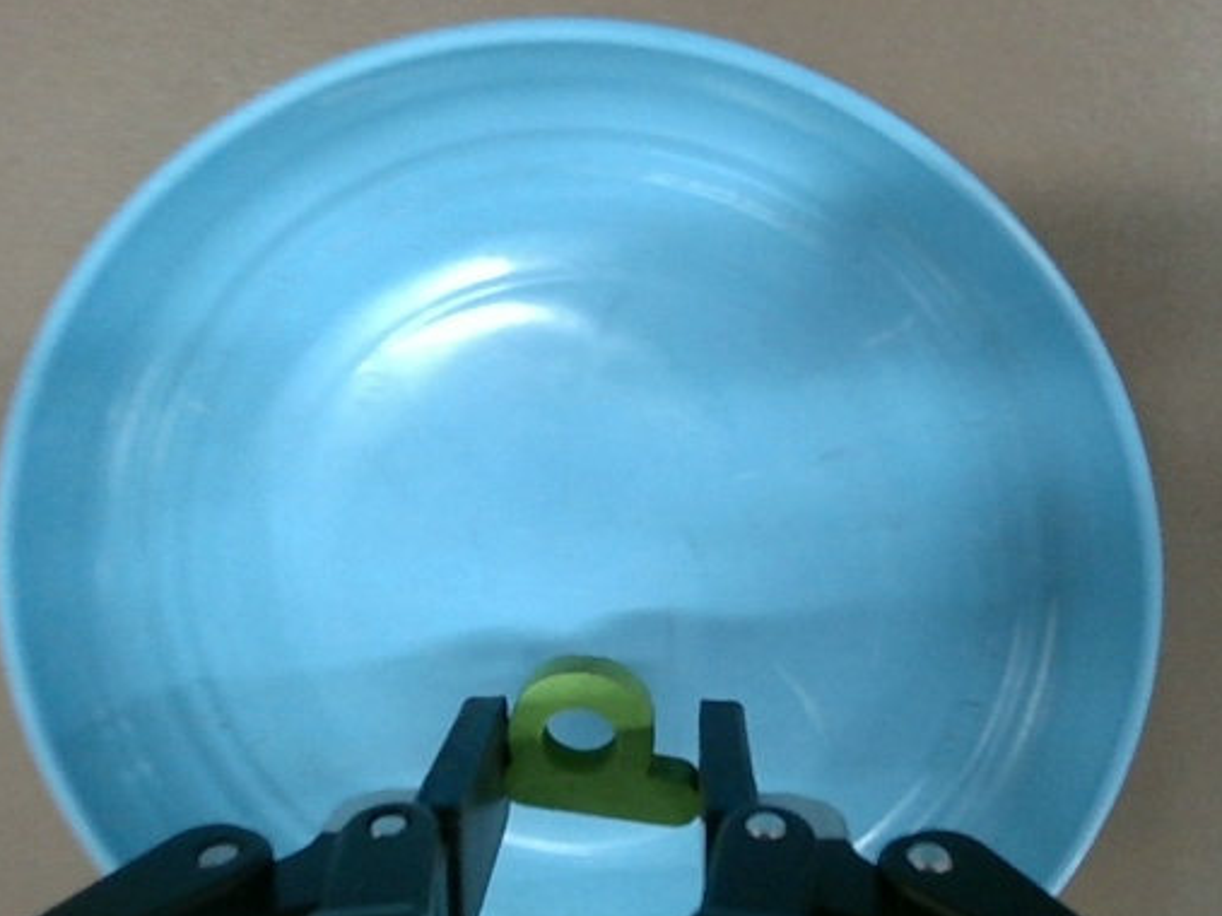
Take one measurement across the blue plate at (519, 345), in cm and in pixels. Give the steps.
Actual size ≈ 18.5 cm
Edges: (8, 434), (1143, 460)
Apparent size = √((1143 − 8)² + (460 − 434)²) = 1135 px
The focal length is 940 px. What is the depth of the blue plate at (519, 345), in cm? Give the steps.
Distance = focal length × actual size ÷ apparent size = 940 × 18.5 ÷ 1135 = 15.3 cm
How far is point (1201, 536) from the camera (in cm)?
17.7
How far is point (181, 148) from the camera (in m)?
0.17
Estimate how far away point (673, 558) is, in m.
0.18
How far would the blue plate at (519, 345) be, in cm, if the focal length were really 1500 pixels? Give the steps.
Distance = focal length × actual size ÷ apparent size = 1500 × 18.5 ÷ 1135 = 24.4 cm
